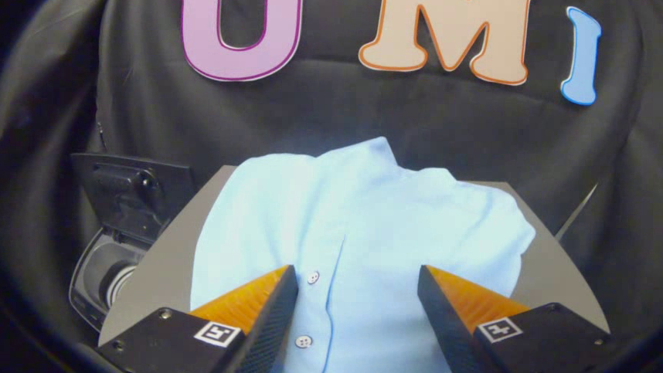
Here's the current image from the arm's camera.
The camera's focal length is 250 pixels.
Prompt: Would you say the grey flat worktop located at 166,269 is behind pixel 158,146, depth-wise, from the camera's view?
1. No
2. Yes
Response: 1.

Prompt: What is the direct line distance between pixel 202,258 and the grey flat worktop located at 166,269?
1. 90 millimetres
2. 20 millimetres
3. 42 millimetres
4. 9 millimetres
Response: 3.

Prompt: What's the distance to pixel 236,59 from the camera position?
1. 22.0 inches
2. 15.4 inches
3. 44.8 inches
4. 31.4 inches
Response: 2.

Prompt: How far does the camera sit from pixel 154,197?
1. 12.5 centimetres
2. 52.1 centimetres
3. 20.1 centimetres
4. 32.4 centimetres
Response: 4.

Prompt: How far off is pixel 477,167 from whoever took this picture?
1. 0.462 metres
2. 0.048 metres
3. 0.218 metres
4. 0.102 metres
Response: 1.

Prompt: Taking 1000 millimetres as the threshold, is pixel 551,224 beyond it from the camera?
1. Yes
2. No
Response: 2.

